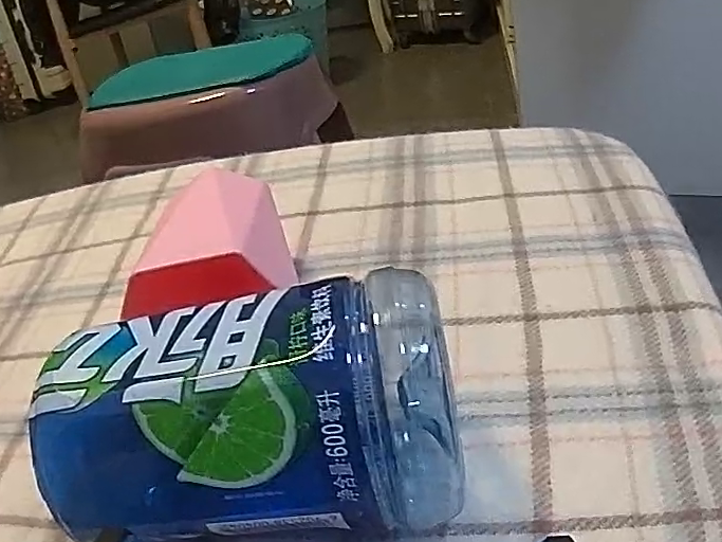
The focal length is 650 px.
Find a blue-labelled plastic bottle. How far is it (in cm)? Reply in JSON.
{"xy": [300, 405], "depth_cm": 14.6}
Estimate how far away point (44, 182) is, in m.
1.874
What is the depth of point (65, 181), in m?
1.841
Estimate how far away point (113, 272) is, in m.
0.327
